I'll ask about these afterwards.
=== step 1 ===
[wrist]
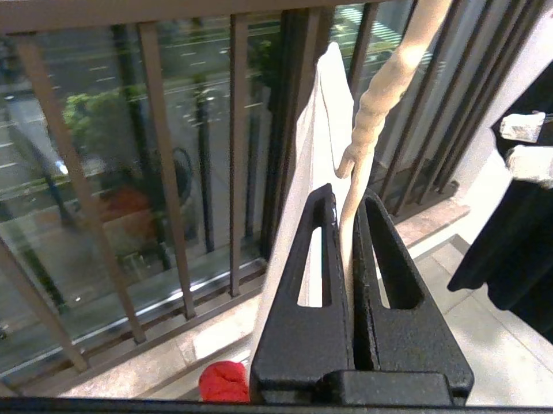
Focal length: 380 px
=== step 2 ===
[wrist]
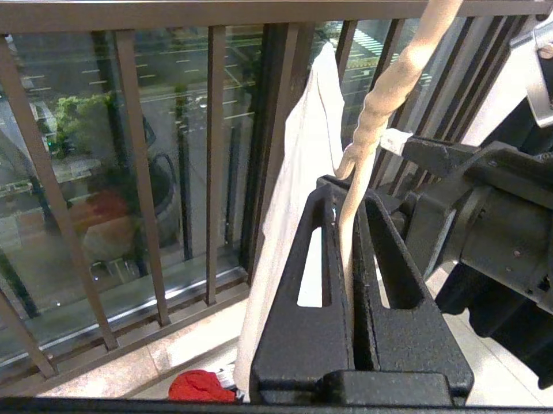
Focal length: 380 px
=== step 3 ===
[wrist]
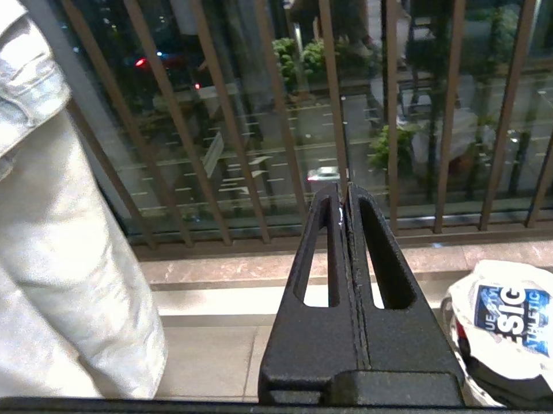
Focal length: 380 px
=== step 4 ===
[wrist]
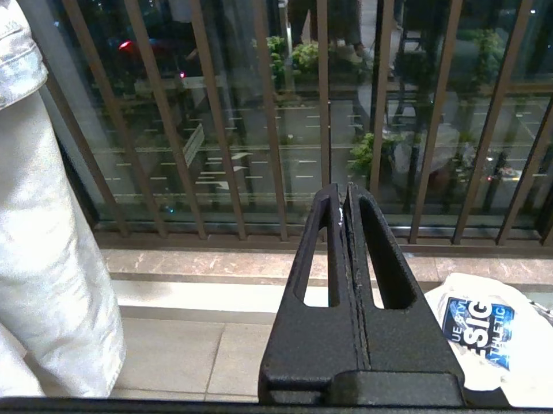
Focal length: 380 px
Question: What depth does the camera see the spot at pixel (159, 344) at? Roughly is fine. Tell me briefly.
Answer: Close to 124 centimeters.

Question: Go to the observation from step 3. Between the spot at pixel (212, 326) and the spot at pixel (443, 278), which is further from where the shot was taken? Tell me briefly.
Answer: The spot at pixel (212, 326) is the more distant one.

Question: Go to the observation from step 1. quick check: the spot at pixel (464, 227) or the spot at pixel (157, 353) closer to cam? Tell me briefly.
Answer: The spot at pixel (157, 353) is nearer the lens.

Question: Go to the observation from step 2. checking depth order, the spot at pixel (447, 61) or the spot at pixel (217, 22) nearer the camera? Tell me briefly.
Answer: That's the spot at pixel (217, 22).

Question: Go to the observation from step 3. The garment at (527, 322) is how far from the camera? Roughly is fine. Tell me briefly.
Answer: The camera is 71 centimeters from the garment at (527, 322).

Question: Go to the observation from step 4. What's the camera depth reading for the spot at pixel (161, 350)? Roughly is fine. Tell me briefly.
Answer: It's 122 centimeters away.

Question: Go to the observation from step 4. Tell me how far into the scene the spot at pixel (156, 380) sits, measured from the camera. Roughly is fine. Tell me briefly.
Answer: 115 centimeters or so.

